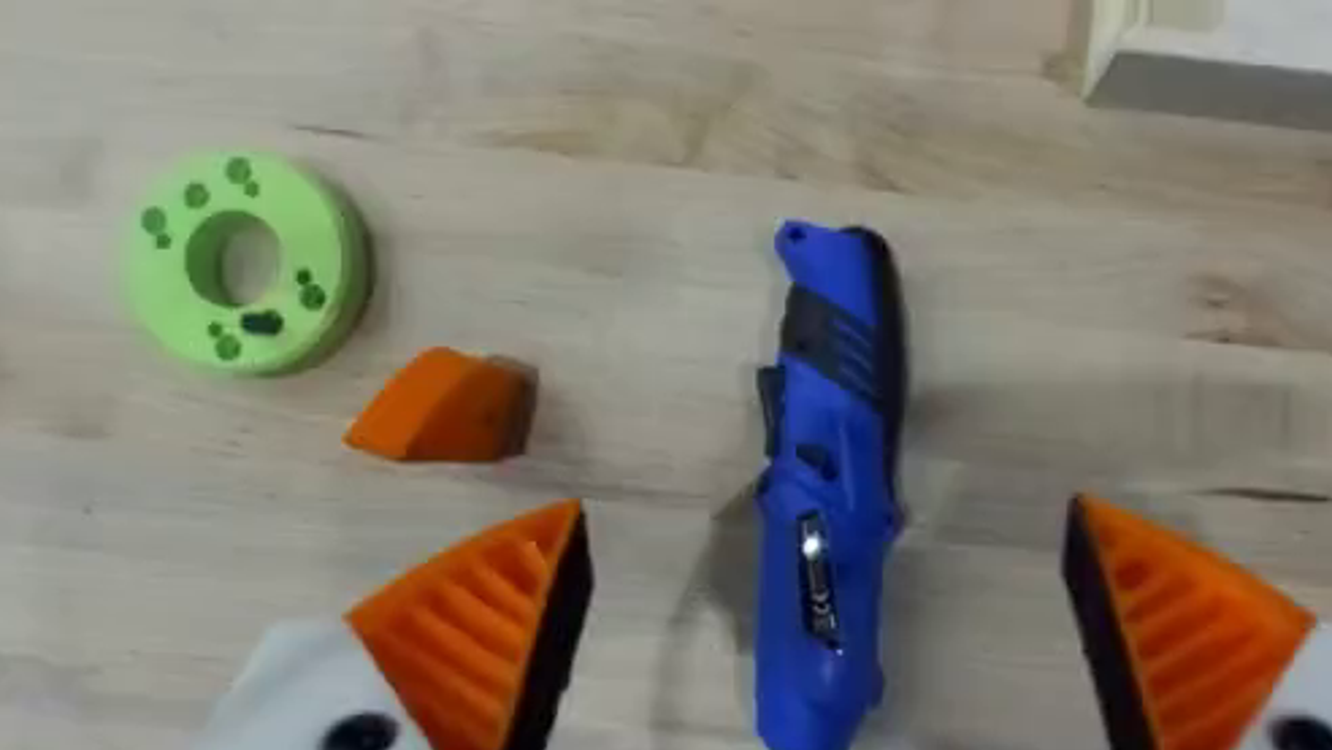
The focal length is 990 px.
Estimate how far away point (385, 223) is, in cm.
40.2
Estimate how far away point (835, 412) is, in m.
0.360
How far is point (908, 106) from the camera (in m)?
0.396
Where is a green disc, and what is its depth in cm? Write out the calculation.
Position in the image: (263, 337)
Endpoints: (128, 262), (366, 262)
Span in pixels = 366 - 128 = 238 px
True span ~ 9.1 cm
Distance from the camera = focal length * true span / span in pixels = 990 * 9.1 / 238 = 37.9 cm
